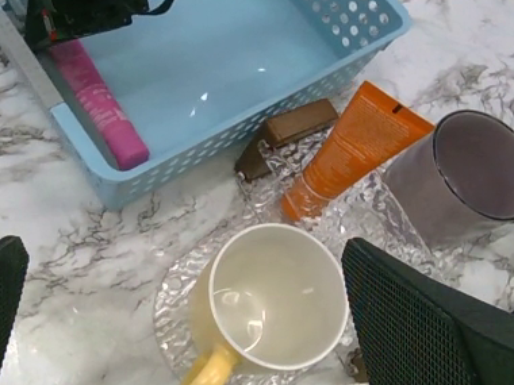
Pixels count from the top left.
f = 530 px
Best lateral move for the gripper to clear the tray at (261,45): left.
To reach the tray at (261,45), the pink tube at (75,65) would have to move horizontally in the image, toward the right.
